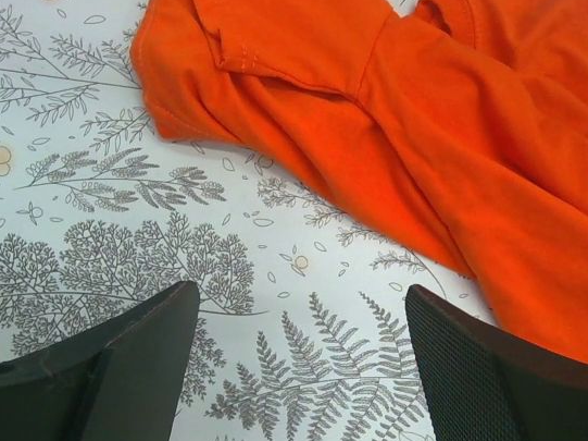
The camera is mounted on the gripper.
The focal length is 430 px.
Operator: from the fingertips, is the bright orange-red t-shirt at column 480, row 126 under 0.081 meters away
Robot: no
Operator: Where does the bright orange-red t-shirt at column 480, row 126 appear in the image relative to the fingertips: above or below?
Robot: above
